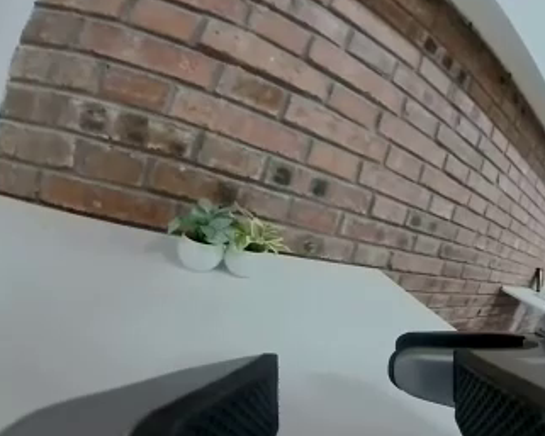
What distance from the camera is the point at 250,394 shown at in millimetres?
75

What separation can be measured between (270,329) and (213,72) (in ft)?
1.275

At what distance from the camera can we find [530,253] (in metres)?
0.848

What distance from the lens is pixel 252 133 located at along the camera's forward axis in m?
0.443

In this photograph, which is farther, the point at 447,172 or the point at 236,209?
the point at 447,172

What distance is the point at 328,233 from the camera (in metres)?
0.528

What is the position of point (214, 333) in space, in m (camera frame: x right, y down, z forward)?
(-0.062, 0.113, 0.252)

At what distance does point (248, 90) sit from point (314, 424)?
1.500 ft

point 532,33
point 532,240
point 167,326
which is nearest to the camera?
point 167,326

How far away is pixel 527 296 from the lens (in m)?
0.788

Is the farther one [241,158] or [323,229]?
[323,229]

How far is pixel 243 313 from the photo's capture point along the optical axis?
0.296m

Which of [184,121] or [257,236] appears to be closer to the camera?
[257,236]

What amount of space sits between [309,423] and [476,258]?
0.876 metres

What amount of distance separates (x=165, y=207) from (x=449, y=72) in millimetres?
691

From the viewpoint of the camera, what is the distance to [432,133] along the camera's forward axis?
1.719ft

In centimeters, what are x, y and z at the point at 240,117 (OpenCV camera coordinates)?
(-5.9, -16.5, 43.2)

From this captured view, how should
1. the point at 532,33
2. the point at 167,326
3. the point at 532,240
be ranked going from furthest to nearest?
the point at 532,240 > the point at 532,33 > the point at 167,326

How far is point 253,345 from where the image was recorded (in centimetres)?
24.8

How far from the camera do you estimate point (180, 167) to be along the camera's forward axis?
1.417ft

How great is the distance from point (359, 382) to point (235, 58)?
0.487 m

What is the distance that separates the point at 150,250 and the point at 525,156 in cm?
117.4

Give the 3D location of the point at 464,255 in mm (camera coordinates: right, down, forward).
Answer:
(625, 124, 678)
